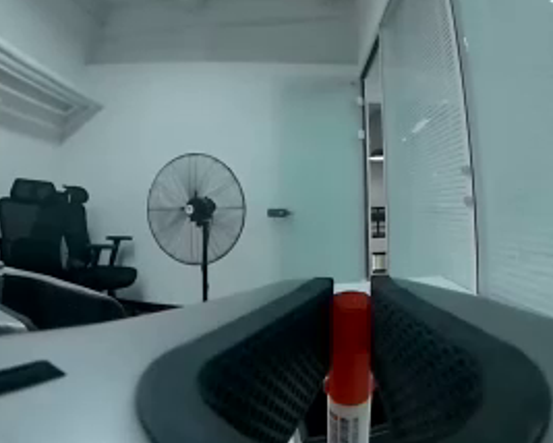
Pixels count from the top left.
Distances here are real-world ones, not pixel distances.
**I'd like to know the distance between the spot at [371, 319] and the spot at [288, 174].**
They're about 9.3 feet apart.

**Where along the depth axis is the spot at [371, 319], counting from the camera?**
Maybe 0.4 feet.

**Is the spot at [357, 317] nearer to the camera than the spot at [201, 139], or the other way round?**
It looks like the spot at [357, 317] is nearer.

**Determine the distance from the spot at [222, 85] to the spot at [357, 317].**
Roughly 10.5 feet.

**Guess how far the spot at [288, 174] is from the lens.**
Roughly 9.6 feet from the viewpoint.

